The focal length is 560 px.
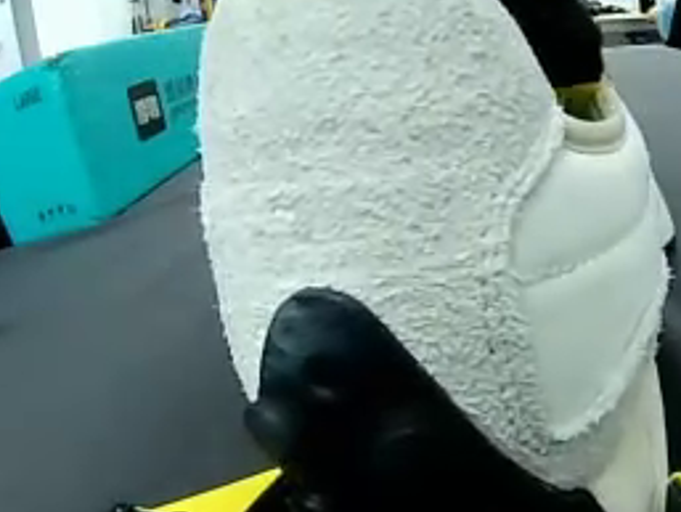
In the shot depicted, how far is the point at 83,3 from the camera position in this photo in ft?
10.893

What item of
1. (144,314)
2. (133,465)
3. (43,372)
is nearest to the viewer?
(133,465)

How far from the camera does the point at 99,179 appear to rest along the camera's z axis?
18.50 inches

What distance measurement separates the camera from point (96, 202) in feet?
1.534

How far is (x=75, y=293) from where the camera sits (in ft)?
1.080

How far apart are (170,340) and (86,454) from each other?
0.071 meters

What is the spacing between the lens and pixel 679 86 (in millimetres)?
497

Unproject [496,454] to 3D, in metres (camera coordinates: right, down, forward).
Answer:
(0.019, 0.026, 0.066)

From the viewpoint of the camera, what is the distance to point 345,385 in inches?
2.54

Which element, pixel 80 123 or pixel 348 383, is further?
pixel 80 123

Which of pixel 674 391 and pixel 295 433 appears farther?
pixel 674 391

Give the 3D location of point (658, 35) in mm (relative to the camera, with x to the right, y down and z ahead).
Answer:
(1409, -1051, 2139)

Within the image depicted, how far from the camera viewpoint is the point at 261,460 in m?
0.157

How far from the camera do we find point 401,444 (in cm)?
6.3

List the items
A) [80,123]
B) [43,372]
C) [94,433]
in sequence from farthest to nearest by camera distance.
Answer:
[80,123]
[43,372]
[94,433]

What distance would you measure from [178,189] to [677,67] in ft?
2.032

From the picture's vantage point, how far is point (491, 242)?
0.073 m

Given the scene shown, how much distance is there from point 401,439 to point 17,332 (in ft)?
1.025

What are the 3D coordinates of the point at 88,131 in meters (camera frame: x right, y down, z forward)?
(-0.230, -0.108, 0.457)

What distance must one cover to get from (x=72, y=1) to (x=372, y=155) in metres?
4.052

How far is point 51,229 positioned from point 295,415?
1.651ft

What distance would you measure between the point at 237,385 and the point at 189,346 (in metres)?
0.045

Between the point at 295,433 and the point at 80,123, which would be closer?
the point at 295,433
